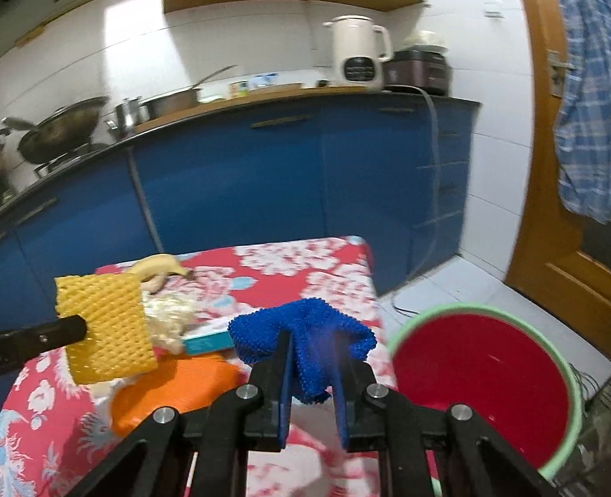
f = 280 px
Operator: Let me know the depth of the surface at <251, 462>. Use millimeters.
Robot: 163 mm.
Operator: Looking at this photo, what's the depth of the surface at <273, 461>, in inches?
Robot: 6.5 in.
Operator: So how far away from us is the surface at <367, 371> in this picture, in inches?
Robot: 3.2 in.
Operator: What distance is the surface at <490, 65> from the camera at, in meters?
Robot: 0.732 m.
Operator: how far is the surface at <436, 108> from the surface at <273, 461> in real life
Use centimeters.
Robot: 105.8 cm.
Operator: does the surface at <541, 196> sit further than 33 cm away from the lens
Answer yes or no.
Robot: Yes.
